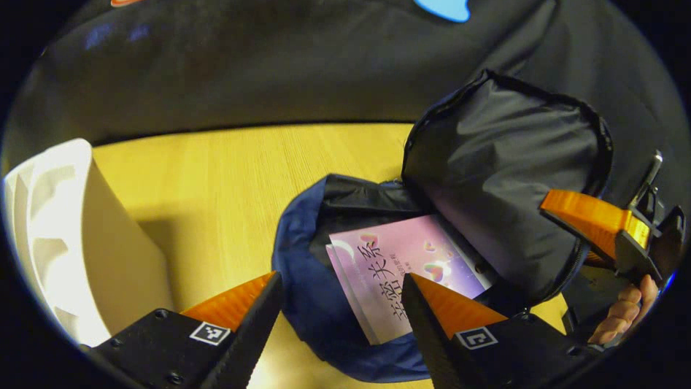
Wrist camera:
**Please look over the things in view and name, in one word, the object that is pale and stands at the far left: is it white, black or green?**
White

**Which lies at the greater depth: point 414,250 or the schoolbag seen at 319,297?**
point 414,250

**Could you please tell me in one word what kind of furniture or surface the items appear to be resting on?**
Table

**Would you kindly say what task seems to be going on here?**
Packing or unpacking a bag

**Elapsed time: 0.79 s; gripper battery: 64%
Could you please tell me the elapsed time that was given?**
The elapsed time given was 0.79 s.

